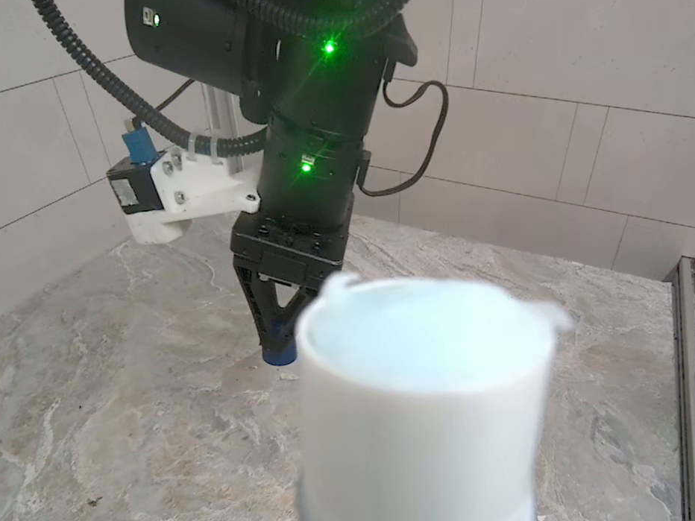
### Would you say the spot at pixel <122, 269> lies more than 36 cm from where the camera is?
Yes.

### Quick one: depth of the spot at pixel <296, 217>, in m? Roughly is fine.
0.31 m from the camera.

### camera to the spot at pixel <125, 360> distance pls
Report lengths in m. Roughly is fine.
Its depth is about 0.53 m.

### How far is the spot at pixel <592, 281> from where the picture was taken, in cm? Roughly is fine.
Roughly 62 cm from the viewpoint.

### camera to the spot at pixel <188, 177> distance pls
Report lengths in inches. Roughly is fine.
Around 13 in.

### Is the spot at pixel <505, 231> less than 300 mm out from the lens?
No.

